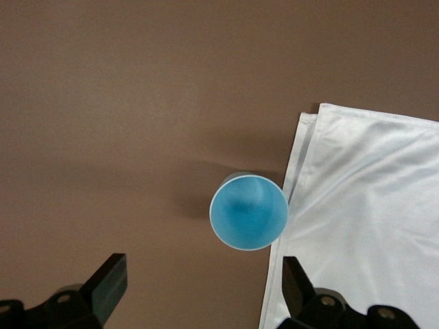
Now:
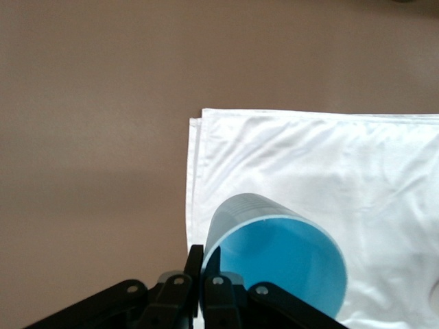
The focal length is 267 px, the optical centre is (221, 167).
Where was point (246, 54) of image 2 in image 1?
[387, 40]
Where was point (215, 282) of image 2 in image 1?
on the gripper
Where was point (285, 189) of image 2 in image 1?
[399, 214]
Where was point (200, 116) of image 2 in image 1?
[316, 112]
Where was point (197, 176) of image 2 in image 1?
[298, 185]
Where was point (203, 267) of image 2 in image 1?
on the gripper
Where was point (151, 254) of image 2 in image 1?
[224, 269]
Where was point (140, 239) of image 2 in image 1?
[215, 250]
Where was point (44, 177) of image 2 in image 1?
[109, 161]
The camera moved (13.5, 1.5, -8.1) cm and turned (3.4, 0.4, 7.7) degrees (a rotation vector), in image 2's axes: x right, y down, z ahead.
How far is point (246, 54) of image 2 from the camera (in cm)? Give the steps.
Match in image 1: (387, 40)
Lens distortion: small
Without the rotation = (387, 40) rotated by (-3.4, -0.4, -7.7) degrees = (363, 39)
Disparity in x = 363 - 246 = 117 px
Pixels from centre = 363 - 221 = 142 px
Depth = (focal length * move right - pixels from centre * move ahead) / disparity = (267 * 13.5 - 142 * (-8.1)) / 117 = (3604.5 - (-1150.2)) / 117 = 4754.7 / 117 = 40.6 cm
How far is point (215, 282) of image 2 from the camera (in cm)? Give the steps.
Match in image 1: it moves with the camera, so can't triangulate
Depth by eye ~ 11.7 cm
